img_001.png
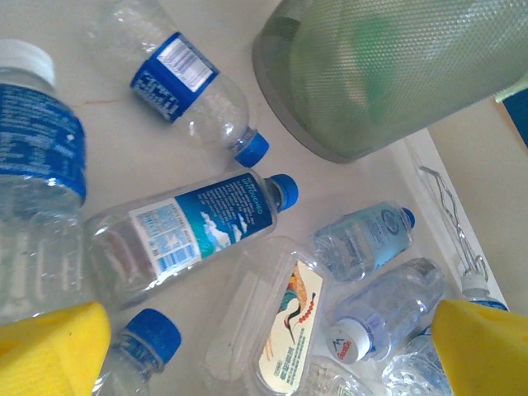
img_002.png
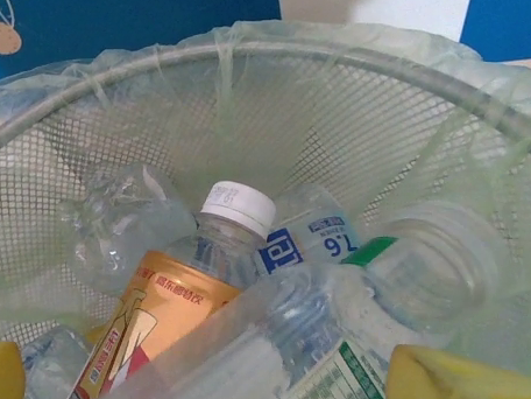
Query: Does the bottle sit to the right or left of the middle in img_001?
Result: Right
